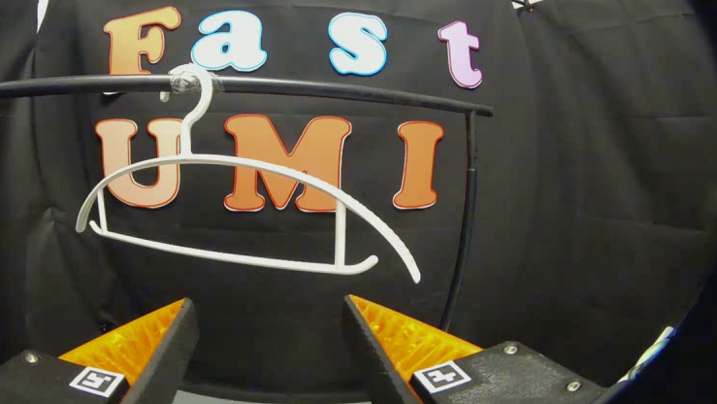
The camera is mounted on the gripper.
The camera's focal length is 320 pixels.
Please report the distance between the lens and the dark rail at (320, 87). Answer in inches.
About 12.3in
For pixel (358, 231) and pixel (353, 97), which is farther from the camera?
Pixel (358, 231)
Quick one: pixel (211, 45) or pixel (285, 377), which is farther out from the camera?
Pixel (285, 377)
How far is pixel (291, 136) from me, looking through this camera (inches)?
About 35.6in
Distance between the dark rail at (320, 87) and pixel (241, 202) please
Answer in inches.
About 26.8in
